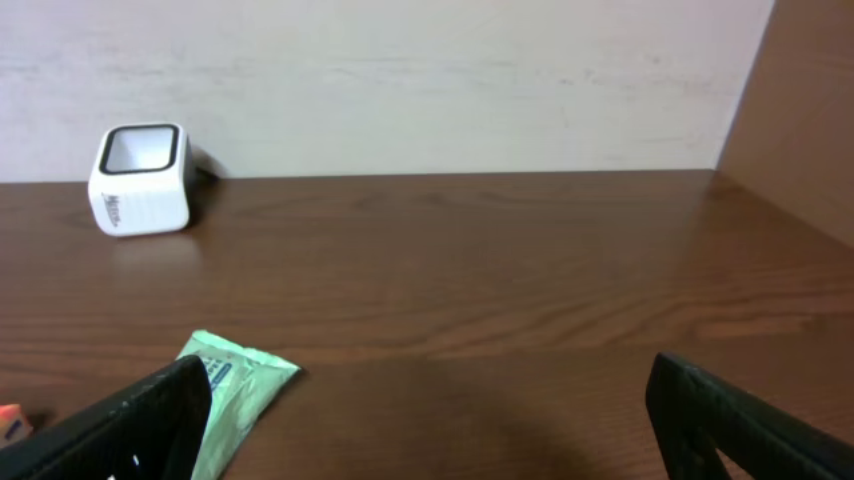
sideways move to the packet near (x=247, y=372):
left 11.1 centimetres
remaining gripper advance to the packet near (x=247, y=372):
13.8 centimetres
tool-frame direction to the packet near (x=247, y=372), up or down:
down
